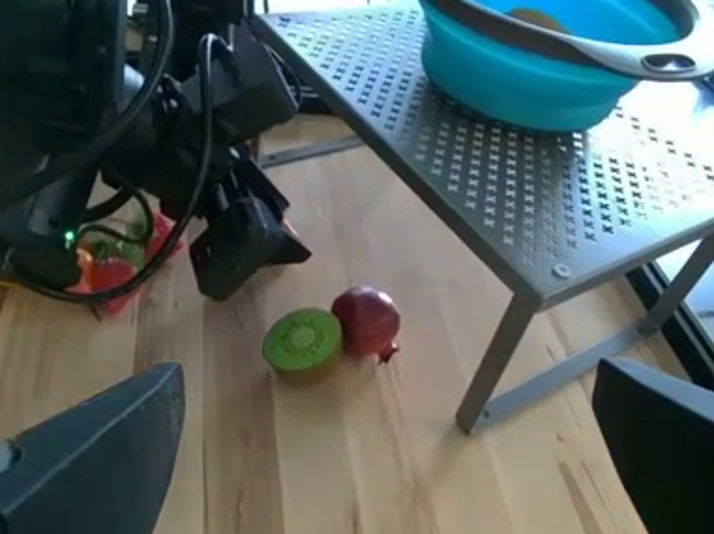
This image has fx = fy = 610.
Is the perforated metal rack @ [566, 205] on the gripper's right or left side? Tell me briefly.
Right for the perforated metal rack.
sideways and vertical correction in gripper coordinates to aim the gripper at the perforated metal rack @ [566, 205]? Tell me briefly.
Shift 118 mm to the right and 29 mm down.
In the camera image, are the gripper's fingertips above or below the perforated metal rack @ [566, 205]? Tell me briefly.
The gripper's fingertips appear below the perforated metal rack @ [566, 205] in the camera image.
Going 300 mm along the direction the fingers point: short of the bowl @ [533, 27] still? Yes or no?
no
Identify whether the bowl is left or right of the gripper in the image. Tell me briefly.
I'd say right.
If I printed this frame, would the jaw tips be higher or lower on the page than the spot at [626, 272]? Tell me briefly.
The jaw tips are lower in the frame.
